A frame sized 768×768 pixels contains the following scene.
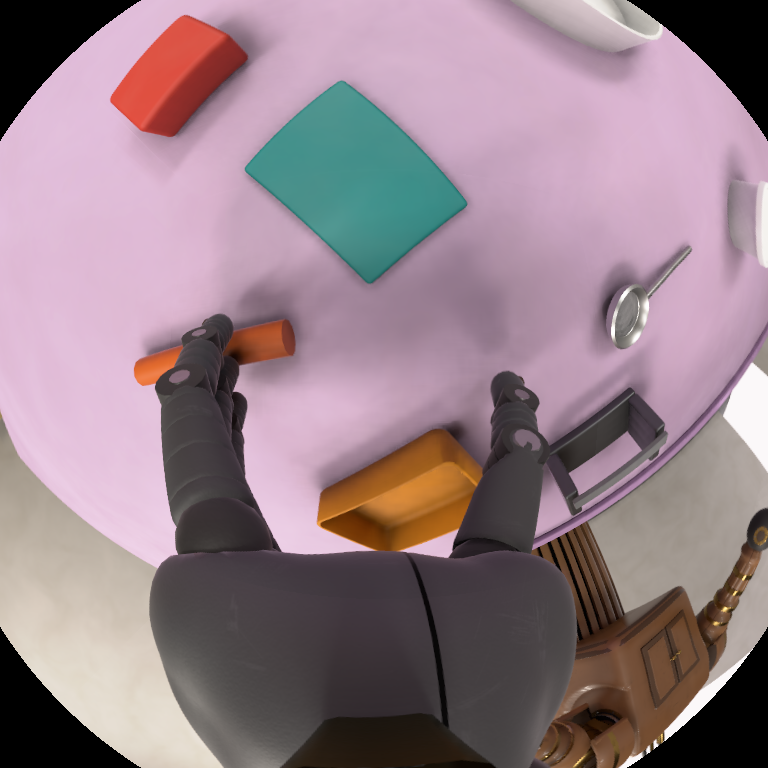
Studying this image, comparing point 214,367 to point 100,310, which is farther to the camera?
point 100,310

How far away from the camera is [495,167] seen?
0.098 meters

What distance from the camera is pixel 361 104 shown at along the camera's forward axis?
0.076m

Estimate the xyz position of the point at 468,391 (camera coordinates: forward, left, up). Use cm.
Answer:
(17.4, -5.5, -0.5)

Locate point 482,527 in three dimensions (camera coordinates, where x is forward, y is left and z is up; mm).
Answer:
(63, -26, -38)

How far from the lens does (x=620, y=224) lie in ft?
0.349

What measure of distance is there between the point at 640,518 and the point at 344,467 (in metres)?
3.943

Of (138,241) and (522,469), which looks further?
(138,241)

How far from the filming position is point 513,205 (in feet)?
0.356

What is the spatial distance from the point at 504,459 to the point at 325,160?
5.59 inches

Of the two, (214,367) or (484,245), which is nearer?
(214,367)

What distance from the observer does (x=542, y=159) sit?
0.092m

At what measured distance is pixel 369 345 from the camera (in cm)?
15.2

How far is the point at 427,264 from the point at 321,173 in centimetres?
6.9

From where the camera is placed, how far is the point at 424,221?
0.364ft

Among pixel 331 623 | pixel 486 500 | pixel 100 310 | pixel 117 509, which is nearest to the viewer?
pixel 331 623

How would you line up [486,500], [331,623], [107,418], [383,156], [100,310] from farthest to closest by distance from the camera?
[107,418] > [100,310] > [383,156] > [486,500] > [331,623]

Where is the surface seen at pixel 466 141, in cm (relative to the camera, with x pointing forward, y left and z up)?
(9.0, -3.9, 11.6)

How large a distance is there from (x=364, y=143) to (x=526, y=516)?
0.154 metres

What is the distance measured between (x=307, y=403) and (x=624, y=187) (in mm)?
256

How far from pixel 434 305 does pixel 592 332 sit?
12.0 centimetres

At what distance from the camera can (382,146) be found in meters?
0.089

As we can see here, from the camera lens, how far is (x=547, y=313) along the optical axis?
0.470 feet
